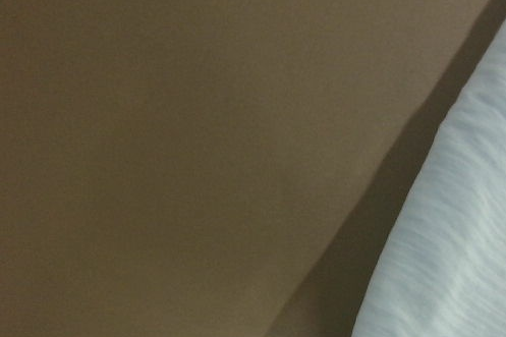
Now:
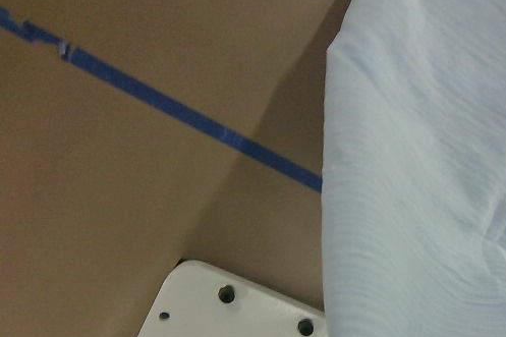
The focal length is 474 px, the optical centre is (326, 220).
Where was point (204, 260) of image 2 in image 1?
out of view
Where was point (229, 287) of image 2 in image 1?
out of view
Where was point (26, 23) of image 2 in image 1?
out of view
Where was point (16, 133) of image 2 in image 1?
out of view
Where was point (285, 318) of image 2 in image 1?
out of view
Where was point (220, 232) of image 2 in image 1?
out of view
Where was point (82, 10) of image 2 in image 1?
out of view
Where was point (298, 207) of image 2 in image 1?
out of view
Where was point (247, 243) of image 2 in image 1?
out of view
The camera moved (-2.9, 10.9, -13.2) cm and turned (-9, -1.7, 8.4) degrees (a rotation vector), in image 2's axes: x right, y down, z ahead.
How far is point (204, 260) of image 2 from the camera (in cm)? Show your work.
Same point in image 1: out of view, so can't triangulate
Depth by eye ~ 32.6 cm
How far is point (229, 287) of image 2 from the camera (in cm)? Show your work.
Same point in image 1: out of view, so can't triangulate
Depth by eye ~ 33.0 cm
